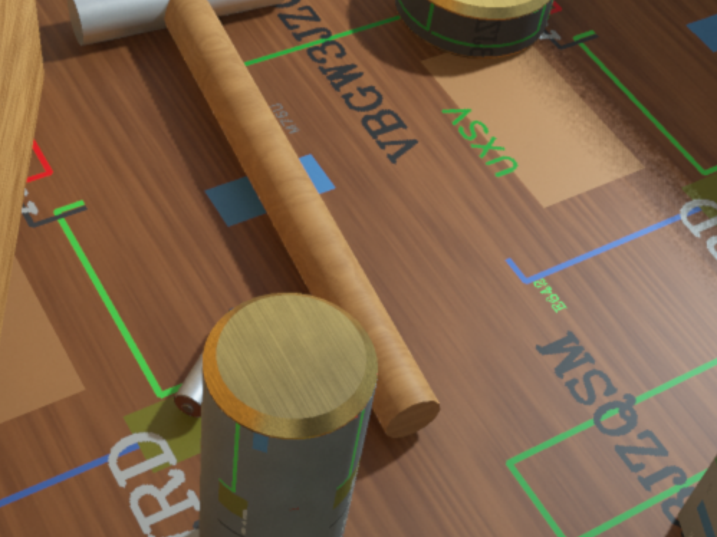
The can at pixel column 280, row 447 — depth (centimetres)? 36.6 centimetres.
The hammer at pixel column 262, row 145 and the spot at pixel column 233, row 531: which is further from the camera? The hammer at pixel column 262, row 145.
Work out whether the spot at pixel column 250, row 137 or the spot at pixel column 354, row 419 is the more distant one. The spot at pixel column 250, row 137.
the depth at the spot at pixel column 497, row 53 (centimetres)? 66.5 centimetres.
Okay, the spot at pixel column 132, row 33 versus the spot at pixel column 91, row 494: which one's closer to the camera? The spot at pixel column 91, row 494.
